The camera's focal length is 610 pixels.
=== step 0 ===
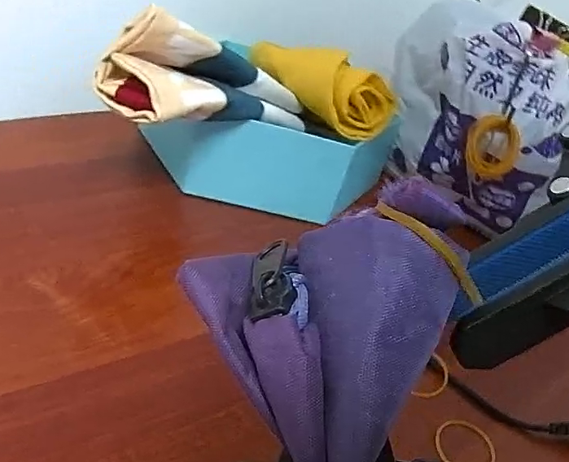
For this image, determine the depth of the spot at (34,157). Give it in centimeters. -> 51.1 cm
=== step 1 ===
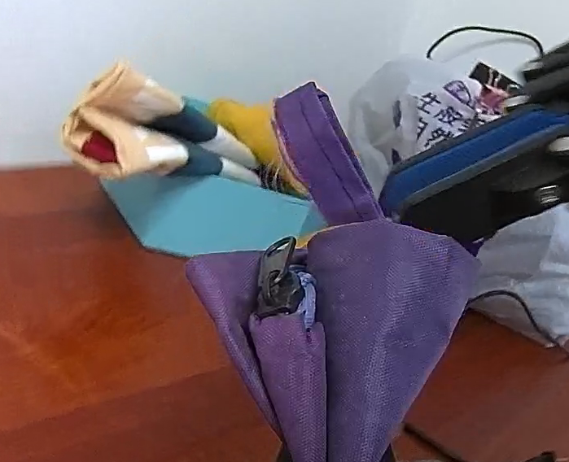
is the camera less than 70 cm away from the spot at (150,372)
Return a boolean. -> True
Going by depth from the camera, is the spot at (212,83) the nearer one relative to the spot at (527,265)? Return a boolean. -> False
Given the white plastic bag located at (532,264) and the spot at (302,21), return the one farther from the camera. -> The spot at (302,21)
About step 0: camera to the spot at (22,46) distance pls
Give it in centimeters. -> 52.6 cm
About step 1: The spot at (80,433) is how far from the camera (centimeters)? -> 33.1 cm
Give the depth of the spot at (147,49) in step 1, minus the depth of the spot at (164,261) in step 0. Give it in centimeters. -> 17.7 cm
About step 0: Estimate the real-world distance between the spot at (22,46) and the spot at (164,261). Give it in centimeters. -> 26.6 cm
